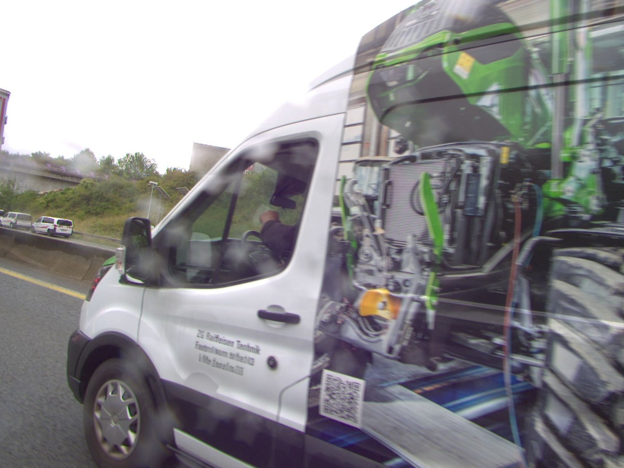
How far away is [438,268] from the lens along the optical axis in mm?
1285

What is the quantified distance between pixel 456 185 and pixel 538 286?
0.47m

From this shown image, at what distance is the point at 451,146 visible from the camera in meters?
1.45

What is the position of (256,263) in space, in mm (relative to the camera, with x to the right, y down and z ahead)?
(-323, 162, 2221)

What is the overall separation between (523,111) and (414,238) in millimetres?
598

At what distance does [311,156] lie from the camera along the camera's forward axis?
206cm

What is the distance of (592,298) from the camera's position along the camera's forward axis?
3.98ft

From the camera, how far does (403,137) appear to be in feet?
4.88

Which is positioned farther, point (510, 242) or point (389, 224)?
point (389, 224)

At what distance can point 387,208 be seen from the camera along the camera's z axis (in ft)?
5.22

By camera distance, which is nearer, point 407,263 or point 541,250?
point 541,250

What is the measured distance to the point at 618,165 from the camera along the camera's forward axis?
1.08 m

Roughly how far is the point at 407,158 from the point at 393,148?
66 mm

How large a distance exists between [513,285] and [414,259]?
13.8 inches

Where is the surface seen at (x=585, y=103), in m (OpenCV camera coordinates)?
(0.89, -0.40, 1.29)

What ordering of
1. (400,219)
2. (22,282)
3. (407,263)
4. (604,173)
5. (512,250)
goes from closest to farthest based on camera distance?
(604,173)
(512,250)
(400,219)
(407,263)
(22,282)

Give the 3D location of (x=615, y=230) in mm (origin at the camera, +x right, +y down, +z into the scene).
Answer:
(826, -8, 1077)

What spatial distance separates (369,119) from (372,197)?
302mm

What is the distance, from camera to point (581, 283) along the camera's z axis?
107 cm

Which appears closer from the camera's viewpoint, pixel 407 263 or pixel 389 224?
pixel 389 224

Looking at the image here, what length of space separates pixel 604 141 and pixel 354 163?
809 millimetres

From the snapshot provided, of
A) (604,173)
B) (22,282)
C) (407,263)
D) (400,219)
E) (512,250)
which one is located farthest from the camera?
(22,282)

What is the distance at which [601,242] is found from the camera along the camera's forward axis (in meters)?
1.18
